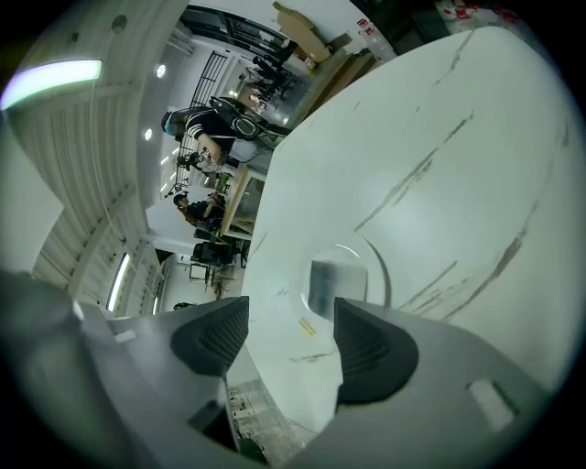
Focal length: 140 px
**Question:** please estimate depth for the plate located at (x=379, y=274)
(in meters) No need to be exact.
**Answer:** 0.13 m.

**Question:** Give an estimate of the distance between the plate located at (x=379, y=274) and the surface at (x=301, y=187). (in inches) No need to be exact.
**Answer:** 9 in.

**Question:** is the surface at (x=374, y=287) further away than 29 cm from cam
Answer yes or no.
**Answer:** No.

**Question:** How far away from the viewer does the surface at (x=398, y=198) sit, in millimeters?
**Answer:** 121 mm.

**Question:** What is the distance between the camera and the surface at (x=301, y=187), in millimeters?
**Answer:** 293 mm.

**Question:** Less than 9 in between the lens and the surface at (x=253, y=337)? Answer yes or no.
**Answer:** No.

